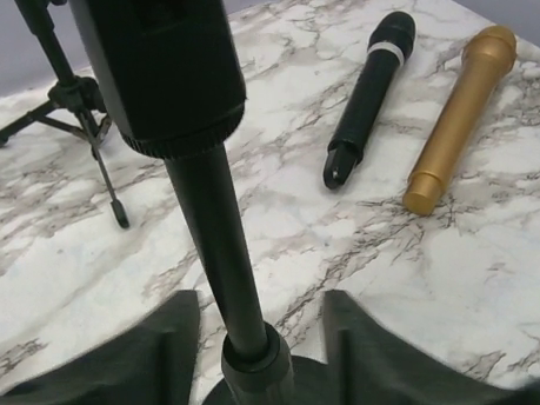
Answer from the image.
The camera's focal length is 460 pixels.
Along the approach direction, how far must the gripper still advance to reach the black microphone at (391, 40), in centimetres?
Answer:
36 cm from the fingertips.
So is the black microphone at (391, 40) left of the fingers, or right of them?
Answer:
Right, as far as I can tell.
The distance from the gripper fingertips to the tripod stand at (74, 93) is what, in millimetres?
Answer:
About 322 mm.
